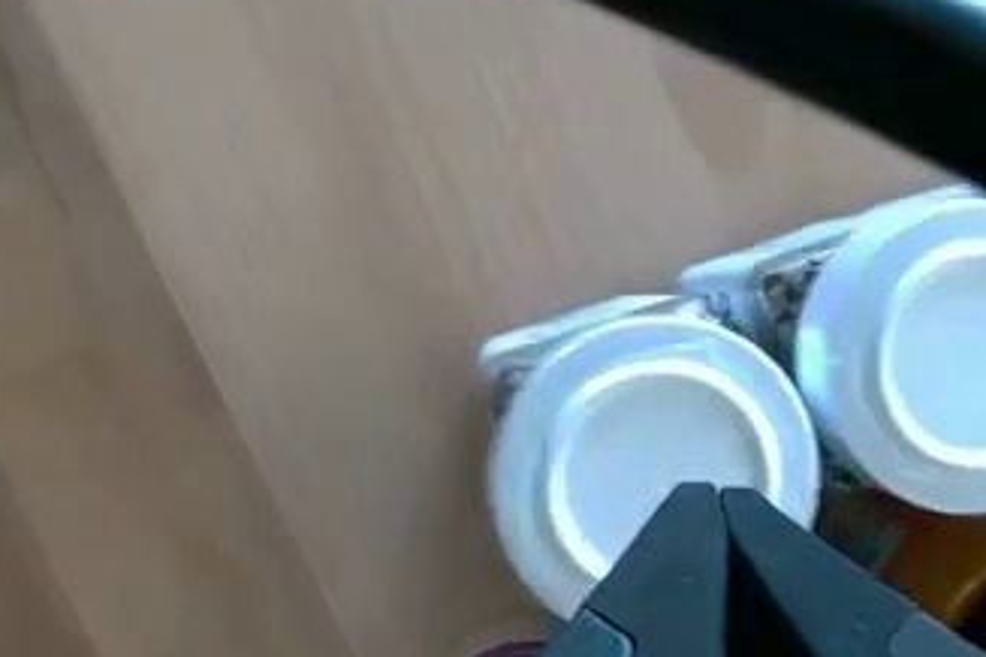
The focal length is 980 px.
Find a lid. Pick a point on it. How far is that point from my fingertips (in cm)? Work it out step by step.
Where the fingertips would meet: pixel (723, 525), depth ≈ 10.9 cm
Lid: pixel (652, 411), depth ≈ 12.7 cm
Ahead = object depth − fingertip depth = 12.7 − 10.9 = 1.8 cm
Right of the fingertips ≈ -0.7 cm
Down from the fingertips ≈ -1.2 cm
Straight-line distance = √(ahead² + right² + down²) = √(1.8² + (-0.7)² + (-1.2)²) = 2.3 cm
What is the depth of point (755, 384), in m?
0.13
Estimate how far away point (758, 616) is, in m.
0.08
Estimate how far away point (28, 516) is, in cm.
26.2
